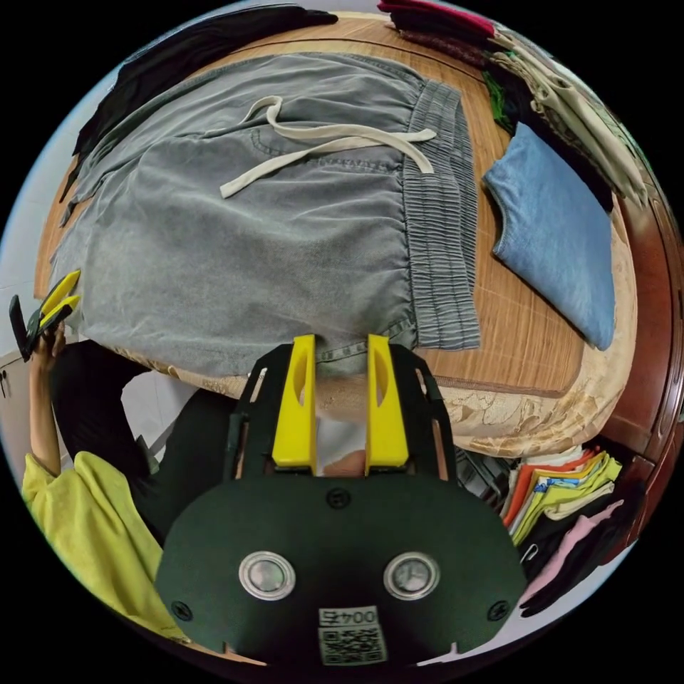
Judging by eye, the spot at x=296, y=451 is 6.2cm from the camera.
The difference in camera distance, the spot at x=501, y=420 minus the spot at x=342, y=268, is 5.0cm.
The spot at x=259, y=273 appears at a camera distance of 13.8cm.
